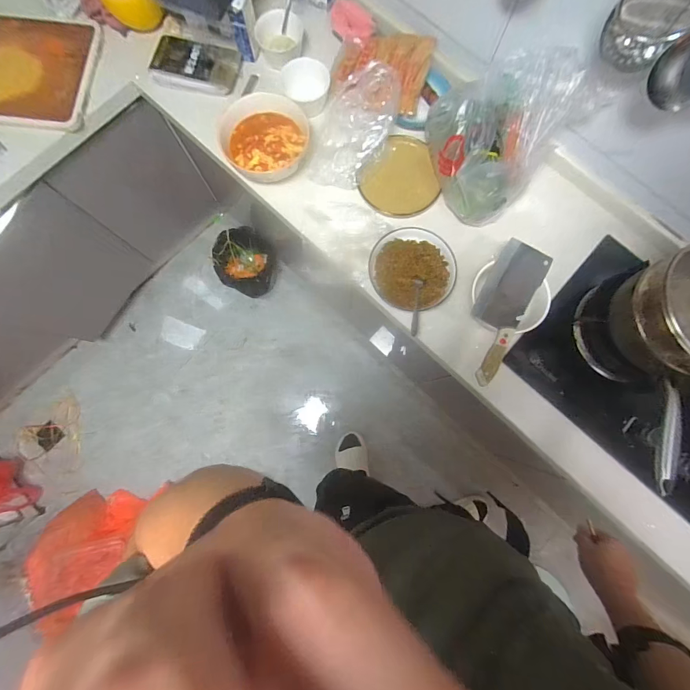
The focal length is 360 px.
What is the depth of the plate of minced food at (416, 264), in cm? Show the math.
Edge pixels: (368, 269), (457, 269)
True size ≈ 20.2 cm
Size in pixels = 457 - 368 = 89 px
Depth = focal length · true size / size in pixels = 360 · 20.2 / 89 = 81.7 cm
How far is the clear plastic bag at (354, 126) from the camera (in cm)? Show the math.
Edge pixels: (390, 67), (319, 184)
True size ≈ 32.7 cm
Size in pixels = √((390 - 319)² + (184 - 67)²) = 137 px
Depth = focal length · true size / size in pixels = 360 · 32.7 / 137 = 85.9 cm
